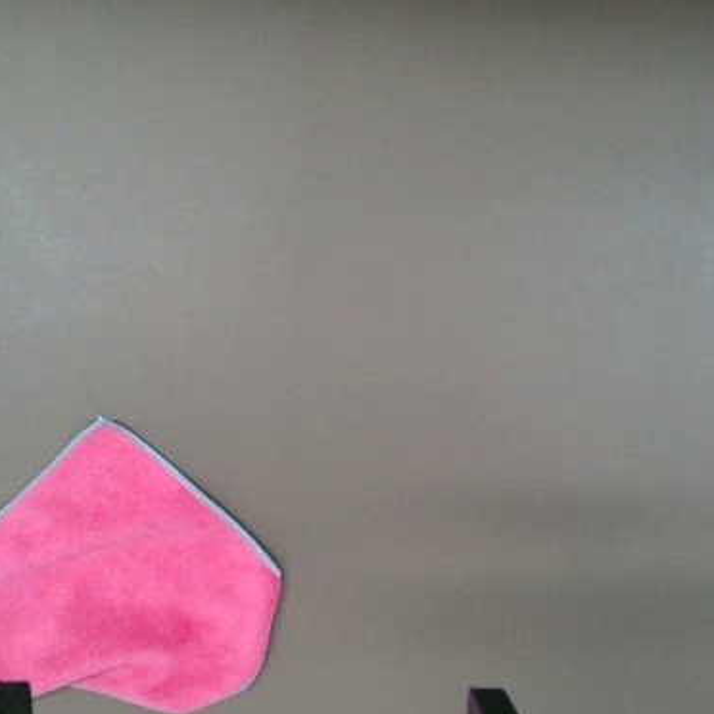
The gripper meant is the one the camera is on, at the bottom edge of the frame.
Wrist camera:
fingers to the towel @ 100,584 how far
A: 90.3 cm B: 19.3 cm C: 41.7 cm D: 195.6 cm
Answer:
C
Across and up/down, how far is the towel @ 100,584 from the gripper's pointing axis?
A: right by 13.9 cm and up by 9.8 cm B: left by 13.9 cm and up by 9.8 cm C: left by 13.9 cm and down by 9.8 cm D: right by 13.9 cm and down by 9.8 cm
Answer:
C
